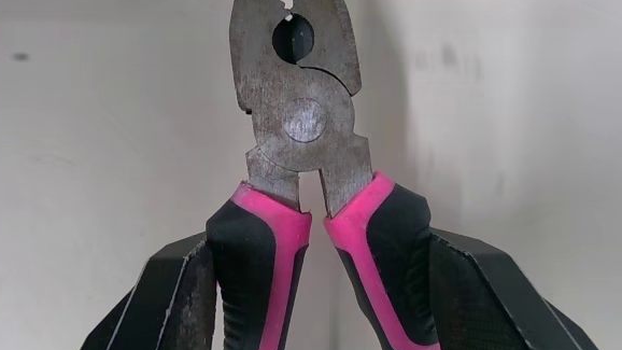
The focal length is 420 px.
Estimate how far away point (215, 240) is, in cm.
8.9
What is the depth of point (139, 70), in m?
0.112
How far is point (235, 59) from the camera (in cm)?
8.8
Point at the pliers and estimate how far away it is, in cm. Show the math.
Location: (295, 61)
Opposite edges: (207, 229), (428, 209)
Span in the image = √((428 - 207)² + (229 - 209)²) = 222 px
Physical span ≈ 4.8 cm
Distance = focal length × physical span / span in the image = 420 × 4.8 / 222 = 9.1 cm
